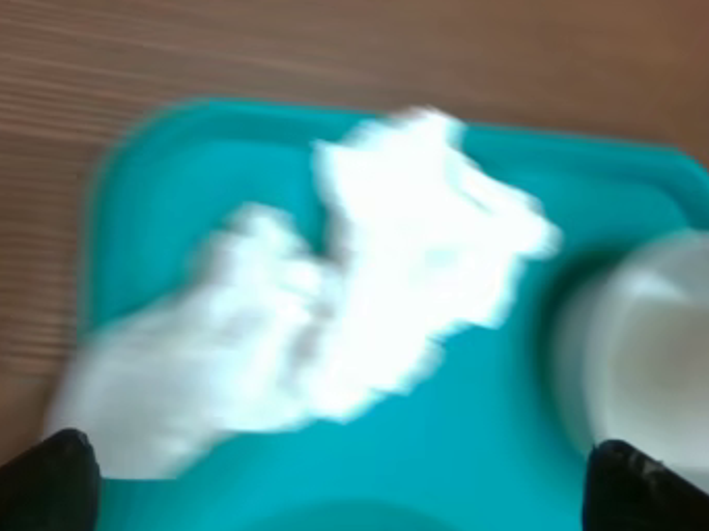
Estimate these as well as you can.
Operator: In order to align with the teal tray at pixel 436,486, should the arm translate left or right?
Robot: Right, that's it.
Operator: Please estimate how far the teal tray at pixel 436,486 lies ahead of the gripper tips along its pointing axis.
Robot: About 13.7 cm.
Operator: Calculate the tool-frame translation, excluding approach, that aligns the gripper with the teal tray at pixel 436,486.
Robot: Move 3.9 cm to the right and 15.1 cm down.
